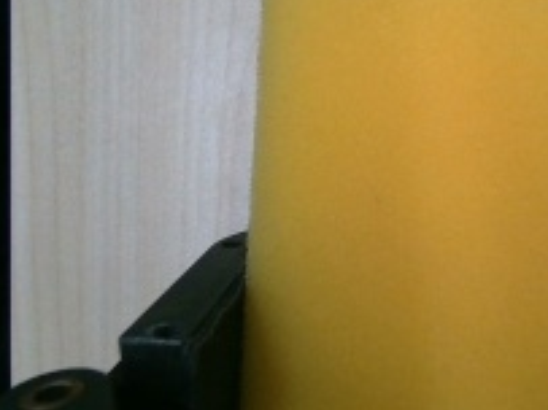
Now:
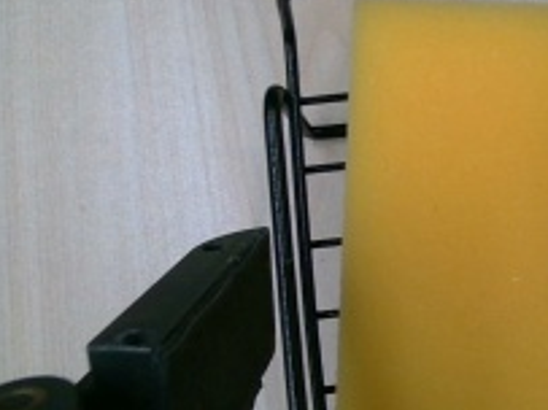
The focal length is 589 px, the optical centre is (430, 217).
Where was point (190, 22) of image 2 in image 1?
out of view
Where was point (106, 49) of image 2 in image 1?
out of view
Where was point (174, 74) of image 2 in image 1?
out of view
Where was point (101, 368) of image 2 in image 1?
on the gripper
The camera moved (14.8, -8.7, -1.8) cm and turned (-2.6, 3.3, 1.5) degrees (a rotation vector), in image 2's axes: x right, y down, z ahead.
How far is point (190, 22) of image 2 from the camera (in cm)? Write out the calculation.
Same point in image 1: out of view, so can't triangulate
Estimated depth ~ 18.1 cm
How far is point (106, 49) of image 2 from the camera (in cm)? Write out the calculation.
Same point in image 1: out of view, so can't triangulate
Estimated depth ~ 18.0 cm
